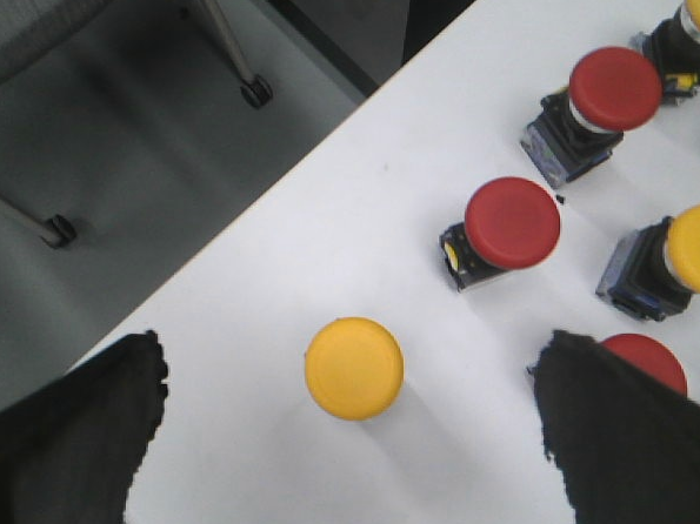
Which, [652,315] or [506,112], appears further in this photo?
[506,112]

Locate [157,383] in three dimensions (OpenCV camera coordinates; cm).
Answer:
(-3.6, 2.3, 10.9)

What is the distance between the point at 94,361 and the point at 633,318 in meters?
0.275

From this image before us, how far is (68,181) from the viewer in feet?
3.628

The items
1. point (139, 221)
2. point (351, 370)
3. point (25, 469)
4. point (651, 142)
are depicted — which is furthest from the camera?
point (139, 221)

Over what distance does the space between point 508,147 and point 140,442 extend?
0.266 metres

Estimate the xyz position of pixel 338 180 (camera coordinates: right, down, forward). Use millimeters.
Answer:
(-6, -45, 314)

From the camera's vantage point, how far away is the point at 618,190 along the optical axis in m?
0.310

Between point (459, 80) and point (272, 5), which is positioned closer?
point (459, 80)

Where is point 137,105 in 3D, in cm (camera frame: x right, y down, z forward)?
(-41.7, -30.8, 112.8)

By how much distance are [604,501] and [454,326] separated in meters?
0.207

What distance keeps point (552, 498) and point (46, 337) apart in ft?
3.266

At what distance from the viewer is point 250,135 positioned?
3.640 ft

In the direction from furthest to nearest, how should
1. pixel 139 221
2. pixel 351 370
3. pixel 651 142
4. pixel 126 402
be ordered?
pixel 139 221, pixel 651 142, pixel 351 370, pixel 126 402

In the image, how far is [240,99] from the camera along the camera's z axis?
3.691 feet

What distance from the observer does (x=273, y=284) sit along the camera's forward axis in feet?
0.993

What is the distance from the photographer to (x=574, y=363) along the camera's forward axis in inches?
3.96

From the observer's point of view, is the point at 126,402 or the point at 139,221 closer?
the point at 126,402

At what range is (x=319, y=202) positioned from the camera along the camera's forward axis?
0.311 m

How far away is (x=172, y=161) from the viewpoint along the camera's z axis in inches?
43.41

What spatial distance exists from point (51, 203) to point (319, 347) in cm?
104.5

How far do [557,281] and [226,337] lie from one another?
0.569 ft

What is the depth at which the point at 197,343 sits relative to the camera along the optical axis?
297 mm
